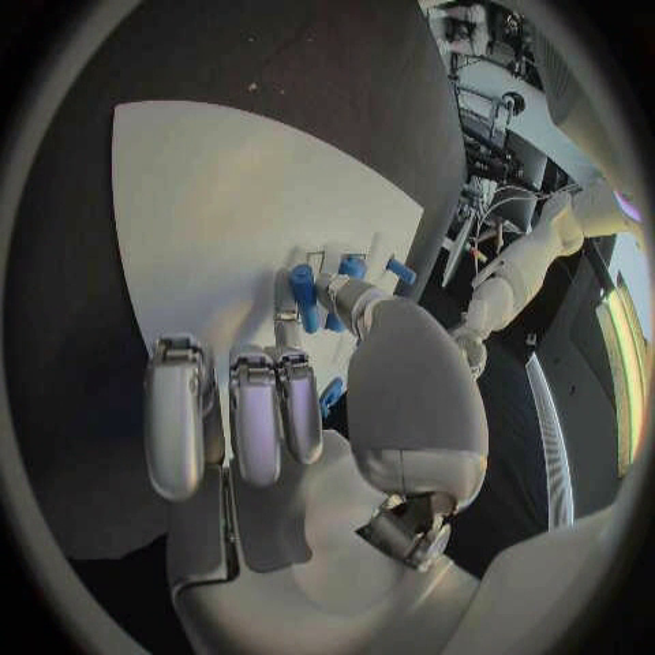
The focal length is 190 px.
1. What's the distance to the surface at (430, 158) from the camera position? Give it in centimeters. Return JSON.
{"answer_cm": 22.3}
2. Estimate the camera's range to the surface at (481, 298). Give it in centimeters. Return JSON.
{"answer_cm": 30.8}
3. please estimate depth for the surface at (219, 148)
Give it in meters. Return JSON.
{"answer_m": 0.065}
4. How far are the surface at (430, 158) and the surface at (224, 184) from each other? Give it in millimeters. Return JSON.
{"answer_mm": 314}
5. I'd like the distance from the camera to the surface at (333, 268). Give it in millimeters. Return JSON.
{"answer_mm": 154}
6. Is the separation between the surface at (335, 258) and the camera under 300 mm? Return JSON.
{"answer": true}
